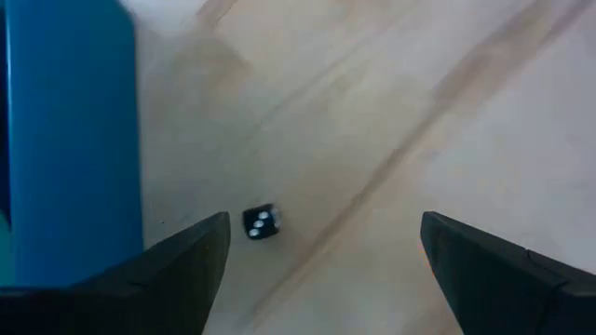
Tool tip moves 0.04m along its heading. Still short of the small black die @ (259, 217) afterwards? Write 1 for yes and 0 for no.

0

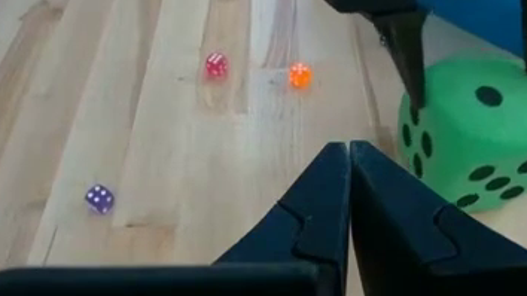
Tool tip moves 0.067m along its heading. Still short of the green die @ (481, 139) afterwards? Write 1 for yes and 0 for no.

1

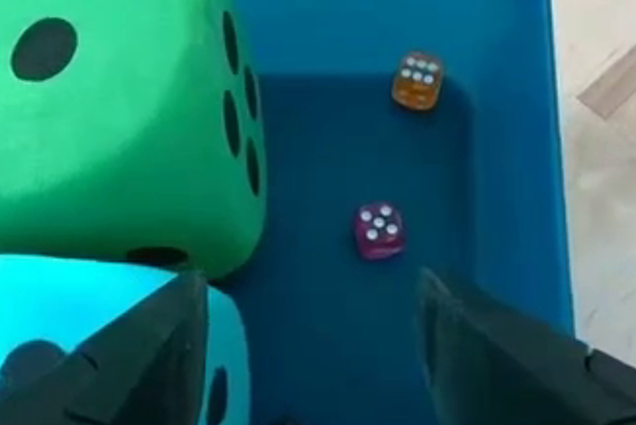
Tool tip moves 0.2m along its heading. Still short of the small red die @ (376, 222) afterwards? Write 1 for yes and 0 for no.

0

